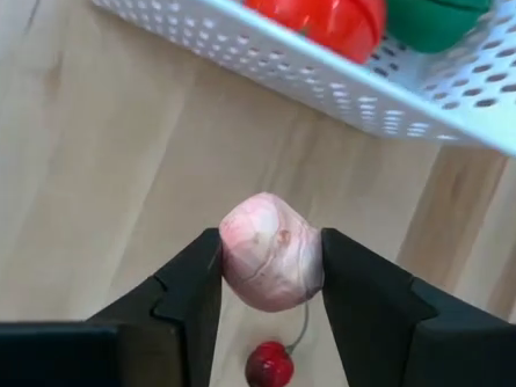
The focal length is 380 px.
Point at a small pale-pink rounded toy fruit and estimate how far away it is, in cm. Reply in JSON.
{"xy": [268, 253], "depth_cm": 9.3}
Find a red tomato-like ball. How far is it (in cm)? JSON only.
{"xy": [325, 5], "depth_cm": 12.5}
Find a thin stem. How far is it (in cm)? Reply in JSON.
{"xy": [305, 323], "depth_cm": 19.5}
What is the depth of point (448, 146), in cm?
20.3
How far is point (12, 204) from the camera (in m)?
0.16
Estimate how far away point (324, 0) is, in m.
0.12
